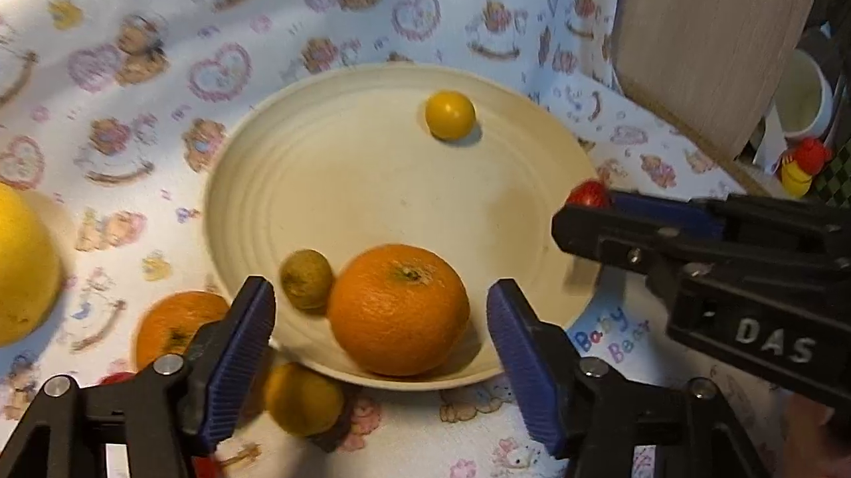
Does moving the red strawberry at pixel column 589, row 194 a short way to the right in the image take it farther from the small greenish-brown fruit at pixel column 307, row 280? yes
To slide the small greenish-brown fruit at pixel column 307, row 280 horizontally in the image until it touches the red strawberry at pixel column 589, row 194, which way does the small greenish-brown fruit at pixel column 307, row 280 move, left or right? right
If the red strawberry at pixel column 589, row 194 were put where the small yellow fruit at pixel column 450, row 115 is and the small yellow fruit at pixel column 450, row 115 where the red strawberry at pixel column 589, row 194 is, would the small yellow fruit at pixel column 450, row 115 be moving away from the camera? no
